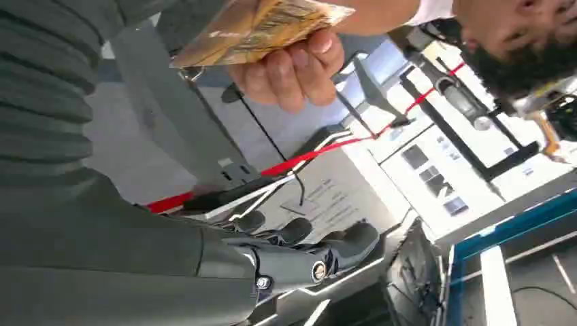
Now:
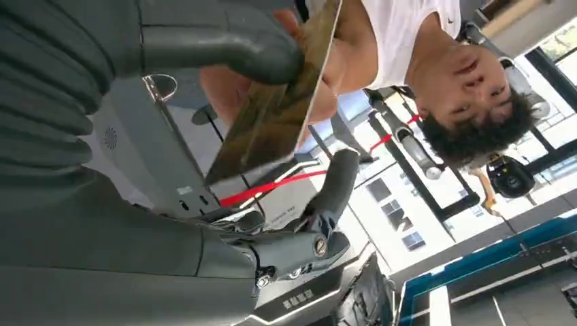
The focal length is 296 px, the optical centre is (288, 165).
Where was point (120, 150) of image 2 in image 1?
[159, 129]
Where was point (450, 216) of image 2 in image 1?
[497, 174]
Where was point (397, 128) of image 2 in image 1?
[438, 79]
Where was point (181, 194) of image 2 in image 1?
[222, 166]
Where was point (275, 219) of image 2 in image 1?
[311, 193]
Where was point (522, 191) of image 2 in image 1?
out of view
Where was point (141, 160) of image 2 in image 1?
[180, 136]
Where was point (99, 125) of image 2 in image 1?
[136, 108]
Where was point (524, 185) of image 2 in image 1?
out of view
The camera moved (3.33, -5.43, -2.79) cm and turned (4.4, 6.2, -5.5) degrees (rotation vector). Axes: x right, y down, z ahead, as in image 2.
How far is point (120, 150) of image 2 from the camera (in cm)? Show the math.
In image 1: (159, 129)
Lens distortion: small
Without the rotation = (159, 129) rotated by (-4.4, -6.2, 5.5) degrees = (123, 136)
Parallax in y = 136 - 150 = -14 px
Pixels from centre = 136 - 165 = -29 px
Depth = (focal length * move down - pixels from centre * move ahead) / parallax = (296 * (-5.43) - (-29) * (-2.79)) / (-14) = (-1607.28 - 80.91) / (-14) = -1688.19 / (-14) = 120.6 cm
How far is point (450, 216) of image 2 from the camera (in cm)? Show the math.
In image 1: (497, 174)
Lens distortion: small
Without the rotation = (497, 174) rotated by (-4.4, -6.2, 5.5) degrees = (451, 213)
Parallax in y = 213 - 216 = -3 px, too small to triangulate
Estimated depth ≈ 538.0 cm
